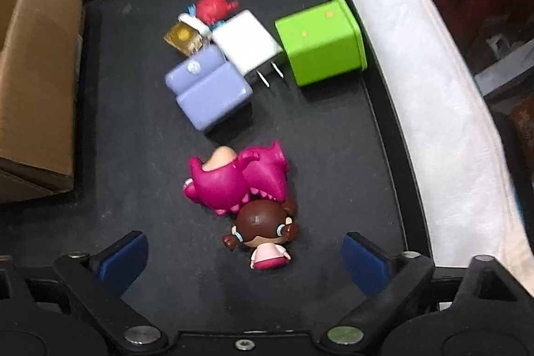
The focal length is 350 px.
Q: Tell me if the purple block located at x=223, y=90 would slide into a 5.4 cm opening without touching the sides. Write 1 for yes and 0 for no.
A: 1
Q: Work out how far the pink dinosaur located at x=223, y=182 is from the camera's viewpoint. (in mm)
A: approx. 193 mm
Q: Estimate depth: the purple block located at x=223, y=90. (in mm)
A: approx. 202 mm
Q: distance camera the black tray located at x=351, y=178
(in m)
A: approx. 0.208 m
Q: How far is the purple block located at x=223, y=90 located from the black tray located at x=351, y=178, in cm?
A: approx. 9.6 cm
